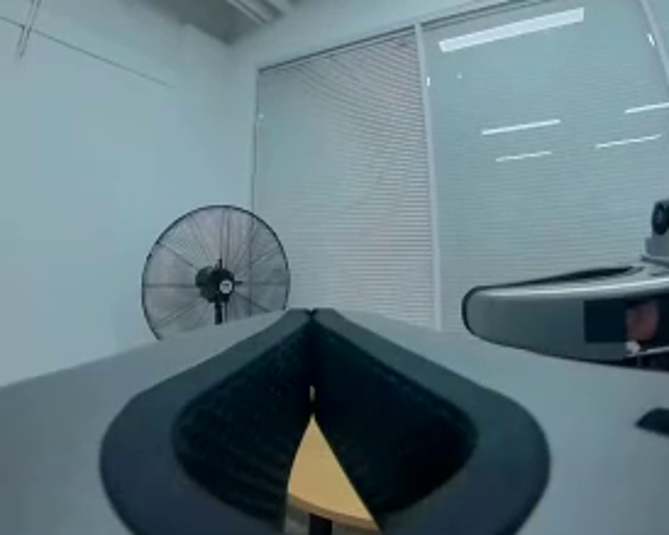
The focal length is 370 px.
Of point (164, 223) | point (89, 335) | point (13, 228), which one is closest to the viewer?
point (13, 228)

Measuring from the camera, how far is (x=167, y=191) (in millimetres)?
2013

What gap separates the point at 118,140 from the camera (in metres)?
1.69

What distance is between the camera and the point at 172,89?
75.55 inches

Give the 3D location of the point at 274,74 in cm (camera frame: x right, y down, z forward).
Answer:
(-38.1, -120.5, 209.2)

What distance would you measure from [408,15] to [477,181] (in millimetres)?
979

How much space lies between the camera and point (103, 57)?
59.24 inches

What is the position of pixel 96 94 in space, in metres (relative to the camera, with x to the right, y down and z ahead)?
(-1.234, -0.812, 1.523)

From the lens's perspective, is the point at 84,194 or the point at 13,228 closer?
the point at 13,228

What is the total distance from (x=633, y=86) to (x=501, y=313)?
1791 millimetres

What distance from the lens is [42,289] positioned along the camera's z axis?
1.48 metres

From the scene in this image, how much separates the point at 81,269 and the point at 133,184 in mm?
525

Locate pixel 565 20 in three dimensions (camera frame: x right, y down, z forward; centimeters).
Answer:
(112.4, -105.8, 131.2)

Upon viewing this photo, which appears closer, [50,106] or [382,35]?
[50,106]

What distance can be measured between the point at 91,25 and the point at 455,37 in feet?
6.35

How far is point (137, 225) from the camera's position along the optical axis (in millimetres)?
1884

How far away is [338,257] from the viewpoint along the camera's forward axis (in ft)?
6.56

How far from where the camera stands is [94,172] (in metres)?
1.61

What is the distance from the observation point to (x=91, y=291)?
5.583ft

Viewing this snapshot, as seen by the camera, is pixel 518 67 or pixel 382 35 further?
pixel 382 35

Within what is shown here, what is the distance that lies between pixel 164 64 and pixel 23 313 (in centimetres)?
156.3

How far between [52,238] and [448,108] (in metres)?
2.00

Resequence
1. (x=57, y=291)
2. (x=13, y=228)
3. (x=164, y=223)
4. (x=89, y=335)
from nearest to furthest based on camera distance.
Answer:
(x=13, y=228), (x=57, y=291), (x=89, y=335), (x=164, y=223)
